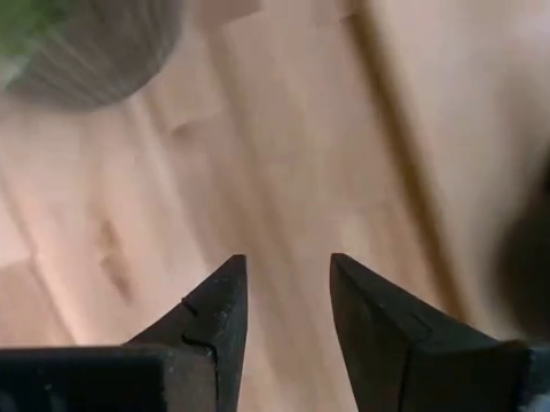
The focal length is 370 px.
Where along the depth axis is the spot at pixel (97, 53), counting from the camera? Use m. Approximately 0.144 m.
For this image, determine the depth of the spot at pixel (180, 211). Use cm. 22.6 cm from the camera.
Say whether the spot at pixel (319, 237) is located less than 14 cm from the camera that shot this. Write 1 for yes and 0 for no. 0
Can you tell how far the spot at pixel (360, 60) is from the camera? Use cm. Somewhere near 24.0 cm.
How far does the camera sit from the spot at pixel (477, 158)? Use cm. Its depth is about 20.8 cm.
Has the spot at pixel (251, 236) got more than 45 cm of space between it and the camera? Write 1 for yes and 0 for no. 0
